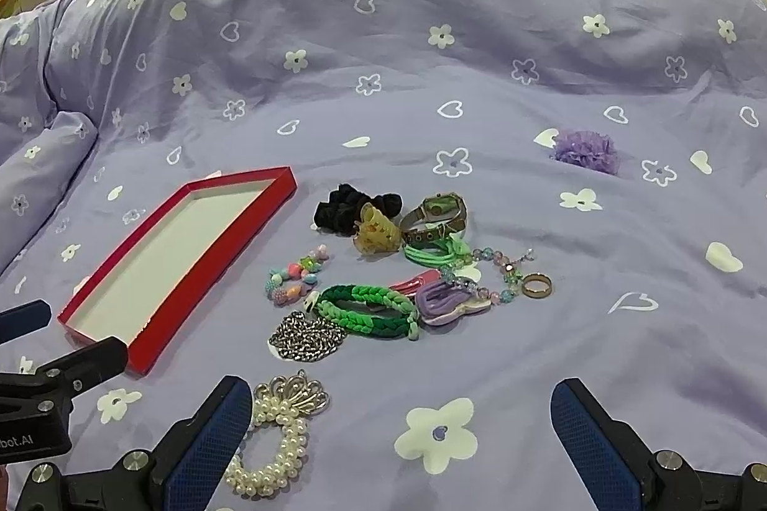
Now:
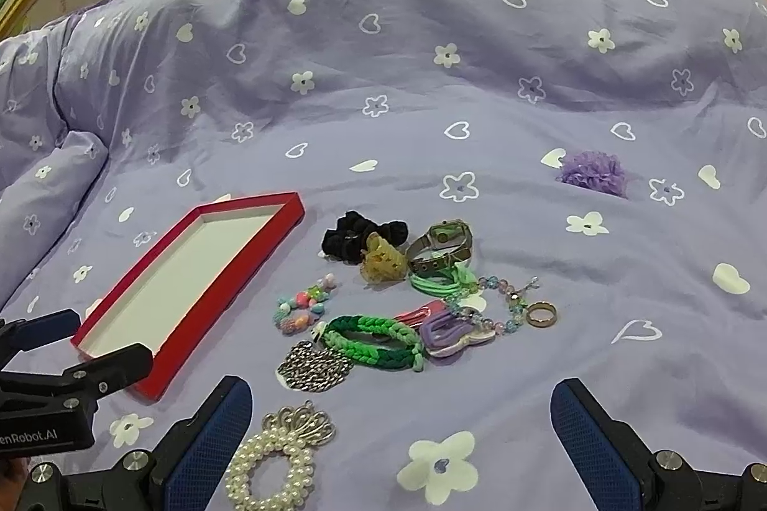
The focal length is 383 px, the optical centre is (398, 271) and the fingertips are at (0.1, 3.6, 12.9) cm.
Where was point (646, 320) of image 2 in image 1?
[642, 292]
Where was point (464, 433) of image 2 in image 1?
[463, 399]
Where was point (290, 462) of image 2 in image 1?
[283, 432]
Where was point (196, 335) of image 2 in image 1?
[185, 309]
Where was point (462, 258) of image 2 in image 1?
[457, 229]
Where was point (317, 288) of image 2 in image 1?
[310, 259]
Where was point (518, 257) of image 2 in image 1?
[512, 229]
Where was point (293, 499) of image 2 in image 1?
[286, 470]
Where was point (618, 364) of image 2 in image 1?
[614, 334]
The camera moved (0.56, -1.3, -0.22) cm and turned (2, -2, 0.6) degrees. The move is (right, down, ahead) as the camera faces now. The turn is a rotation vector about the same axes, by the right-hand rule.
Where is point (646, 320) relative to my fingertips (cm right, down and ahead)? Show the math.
Same point in image 1: (642, 292)
Lens distortion: too large to triangulate
Depth by eye ≈ 23.5 cm
Right of the camera ≈ 18.1 cm
Down from the camera ≈ 3.6 cm
Offset = (right, down, depth) - fingertips = (18.1, 3.6, 23.5) - (0.1, 3.6, 12.9) = (18.0, 0.0, 10.6) cm
Is that point where the fingertips would close? no
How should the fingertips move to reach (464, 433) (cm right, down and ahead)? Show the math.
Same point in image 1: (463, 399)
Lens distortion: too large to triangulate
Depth by eye ≈ 19.7 cm
Right of the camera ≈ 3.7 cm
Down from the camera ≈ 9.0 cm
Offset = (right, down, depth) - fingertips = (3.7, 9.0, 19.7) - (0.1, 3.6, 12.9) = (3.6, 5.4, 6.8) cm
Is that point where the fingertips would close? no
